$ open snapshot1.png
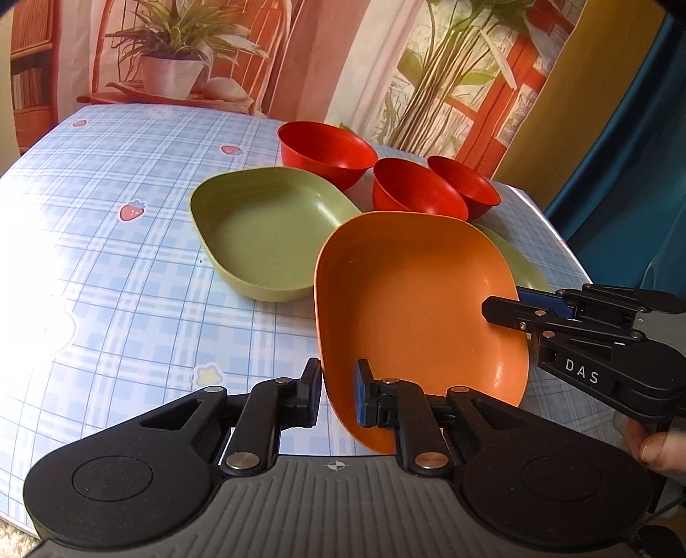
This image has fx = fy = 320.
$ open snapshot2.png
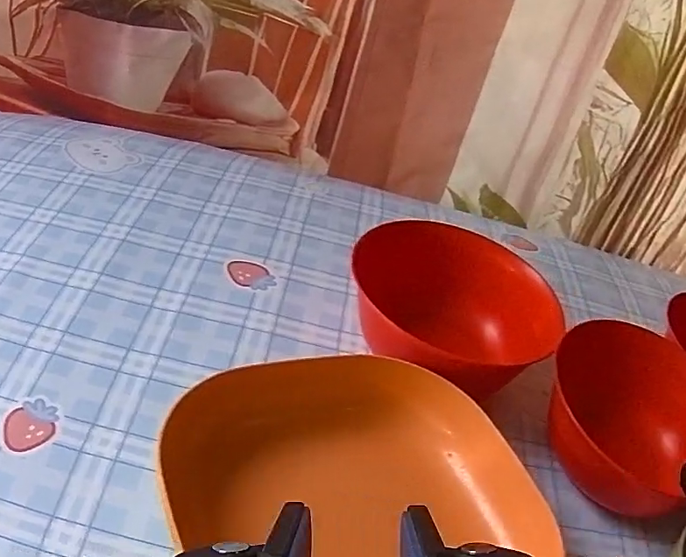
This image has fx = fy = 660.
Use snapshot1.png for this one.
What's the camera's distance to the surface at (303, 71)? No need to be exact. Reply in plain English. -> The surface at (303, 71) lies at roughly 484 mm from the camera.
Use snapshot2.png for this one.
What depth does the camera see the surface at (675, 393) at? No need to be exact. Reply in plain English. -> The surface at (675, 393) has a depth from the camera of 323 mm.
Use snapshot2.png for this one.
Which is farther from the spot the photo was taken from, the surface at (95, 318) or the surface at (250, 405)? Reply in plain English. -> In terms of distance to the camera, between the surface at (95, 318) and the surface at (250, 405) the larger belongs to the surface at (95, 318).
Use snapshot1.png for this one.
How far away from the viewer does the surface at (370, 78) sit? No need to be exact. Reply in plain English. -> The z-distance from the camera to the surface at (370, 78) is 493 mm.
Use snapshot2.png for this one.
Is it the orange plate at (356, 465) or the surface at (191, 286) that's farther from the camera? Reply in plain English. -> Of the orange plate at (356, 465) and the surface at (191, 286), the one with the larger depth is the surface at (191, 286).
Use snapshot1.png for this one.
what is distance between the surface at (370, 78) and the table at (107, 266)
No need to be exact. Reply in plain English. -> The 3D distance between the surface at (370, 78) and the table at (107, 266) comes to 516 mm.
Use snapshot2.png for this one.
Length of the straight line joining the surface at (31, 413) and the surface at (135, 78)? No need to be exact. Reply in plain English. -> distance from the surface at (31, 413) to the surface at (135, 78) is roughly 387 mm
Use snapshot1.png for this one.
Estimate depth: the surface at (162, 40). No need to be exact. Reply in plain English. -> The surface at (162, 40) lies at roughly 389 mm from the camera.
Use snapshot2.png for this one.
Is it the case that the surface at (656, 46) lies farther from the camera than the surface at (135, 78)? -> no
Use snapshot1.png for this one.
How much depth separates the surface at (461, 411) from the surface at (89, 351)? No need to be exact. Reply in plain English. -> The offset in depth of the surface at (89, 351) relative to the surface at (461, 411) is 86 mm.
